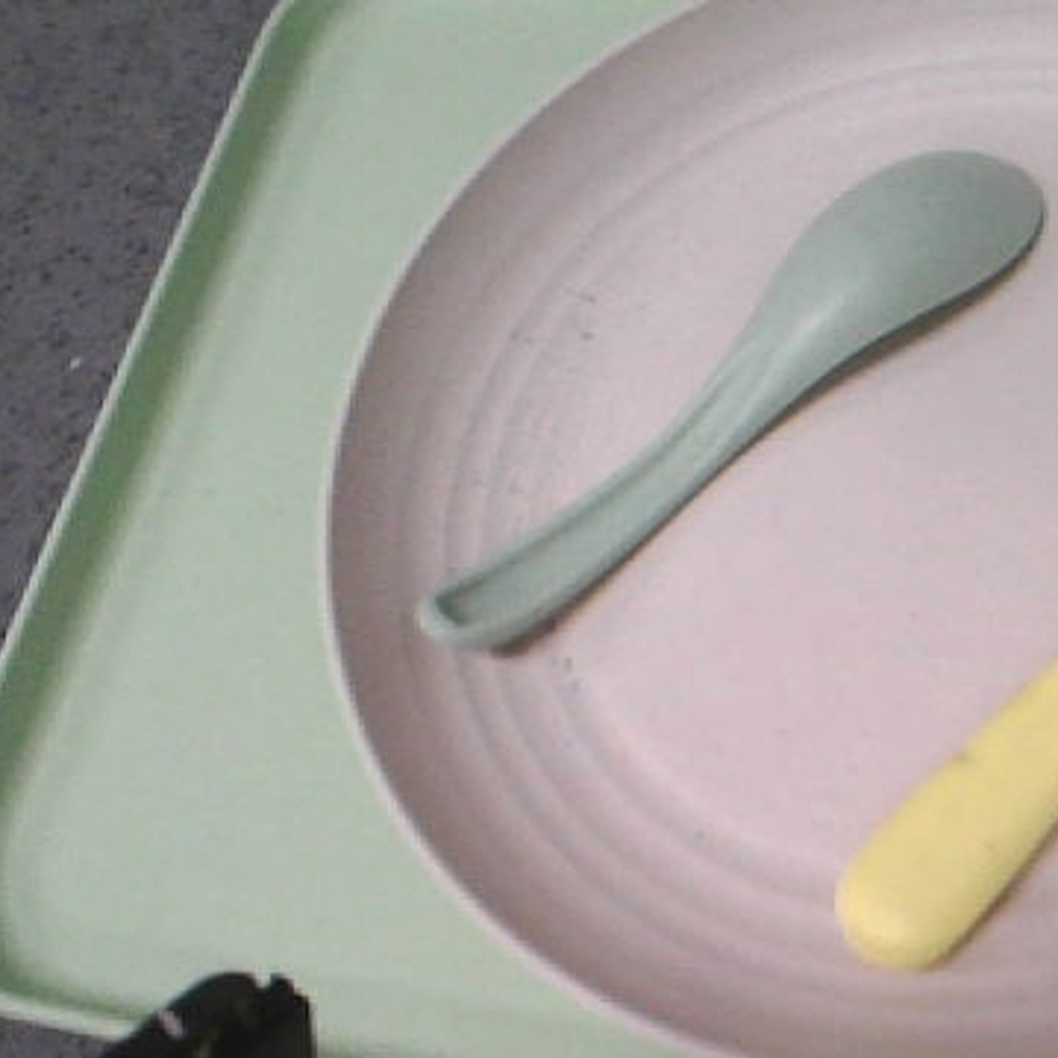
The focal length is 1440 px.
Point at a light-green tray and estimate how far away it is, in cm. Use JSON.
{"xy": [163, 815], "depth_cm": 29.3}
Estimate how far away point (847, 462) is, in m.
0.28
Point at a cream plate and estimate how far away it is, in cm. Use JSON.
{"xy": [645, 792], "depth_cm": 26.5}
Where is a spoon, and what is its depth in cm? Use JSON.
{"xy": [938, 221], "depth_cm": 28.2}
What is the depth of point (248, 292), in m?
0.34
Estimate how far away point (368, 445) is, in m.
0.28
